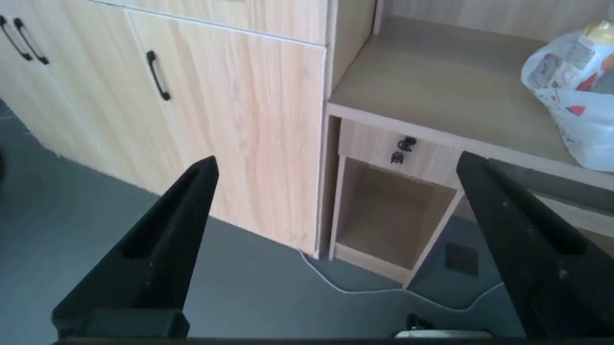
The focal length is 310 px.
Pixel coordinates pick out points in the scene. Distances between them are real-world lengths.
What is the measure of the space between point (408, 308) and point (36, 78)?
127.1 centimetres

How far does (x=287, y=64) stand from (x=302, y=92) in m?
0.056

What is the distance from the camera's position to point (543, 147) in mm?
507

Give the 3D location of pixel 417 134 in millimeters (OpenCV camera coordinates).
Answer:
(196, -77, 543)

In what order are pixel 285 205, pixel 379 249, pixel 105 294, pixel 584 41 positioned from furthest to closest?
1. pixel 379 249
2. pixel 285 205
3. pixel 584 41
4. pixel 105 294

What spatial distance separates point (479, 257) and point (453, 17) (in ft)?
2.419

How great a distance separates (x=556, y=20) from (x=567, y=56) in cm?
20.8

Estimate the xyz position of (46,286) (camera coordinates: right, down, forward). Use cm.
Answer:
(-82.2, 34.0, 99.9)

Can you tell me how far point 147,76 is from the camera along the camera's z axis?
697 mm

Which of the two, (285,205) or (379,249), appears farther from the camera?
(379,249)

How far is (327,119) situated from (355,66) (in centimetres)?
14.1

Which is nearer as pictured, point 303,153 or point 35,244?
point 303,153

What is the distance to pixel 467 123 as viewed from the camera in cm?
54.1

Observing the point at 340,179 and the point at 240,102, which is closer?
the point at 240,102

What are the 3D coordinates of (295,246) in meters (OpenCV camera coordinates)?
(-0.031, 0.214, 0.994)

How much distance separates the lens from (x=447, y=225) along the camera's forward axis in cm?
110.0

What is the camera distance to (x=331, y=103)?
0.571 metres

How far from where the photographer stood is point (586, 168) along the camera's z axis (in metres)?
0.475

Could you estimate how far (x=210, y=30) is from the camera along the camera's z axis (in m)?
0.553

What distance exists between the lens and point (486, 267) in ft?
3.305

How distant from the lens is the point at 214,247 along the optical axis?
1.071 metres

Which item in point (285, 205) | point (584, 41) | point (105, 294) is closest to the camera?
point (105, 294)

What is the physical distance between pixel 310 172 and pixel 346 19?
1.059ft
